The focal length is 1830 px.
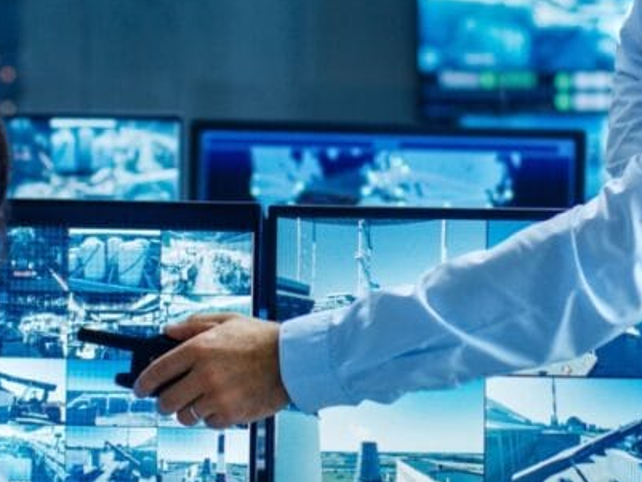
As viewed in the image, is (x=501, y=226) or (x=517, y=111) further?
(x=517, y=111)

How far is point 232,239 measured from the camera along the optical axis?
170cm

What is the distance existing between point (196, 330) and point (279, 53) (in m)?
3.73

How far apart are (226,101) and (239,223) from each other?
362cm

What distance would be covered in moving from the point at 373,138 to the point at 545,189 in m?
0.28

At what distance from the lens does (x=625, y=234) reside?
1635mm

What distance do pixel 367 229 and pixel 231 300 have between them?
0.47 ft

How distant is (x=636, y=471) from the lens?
1659 millimetres

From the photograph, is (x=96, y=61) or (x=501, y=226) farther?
(x=96, y=61)

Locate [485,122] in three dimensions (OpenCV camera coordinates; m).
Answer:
(0.48, -0.35, 5.31)

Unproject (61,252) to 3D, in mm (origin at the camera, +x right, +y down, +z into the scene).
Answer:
(-241, 10, 1712)

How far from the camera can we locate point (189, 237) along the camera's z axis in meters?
1.70

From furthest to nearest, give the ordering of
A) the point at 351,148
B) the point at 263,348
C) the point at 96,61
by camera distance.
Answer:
the point at 96,61, the point at 351,148, the point at 263,348

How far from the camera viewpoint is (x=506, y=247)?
1.64 meters

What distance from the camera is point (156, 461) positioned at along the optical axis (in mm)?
1722

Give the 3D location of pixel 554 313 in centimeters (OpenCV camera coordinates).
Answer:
(21, 6, 161)

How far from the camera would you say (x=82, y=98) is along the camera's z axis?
536cm

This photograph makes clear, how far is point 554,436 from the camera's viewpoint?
65.7 inches

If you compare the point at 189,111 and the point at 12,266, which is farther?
the point at 189,111

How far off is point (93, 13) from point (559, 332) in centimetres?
382

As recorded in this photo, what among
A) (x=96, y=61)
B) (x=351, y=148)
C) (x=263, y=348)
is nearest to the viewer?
(x=263, y=348)

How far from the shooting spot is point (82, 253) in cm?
171

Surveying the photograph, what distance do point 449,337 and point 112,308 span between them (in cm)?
32
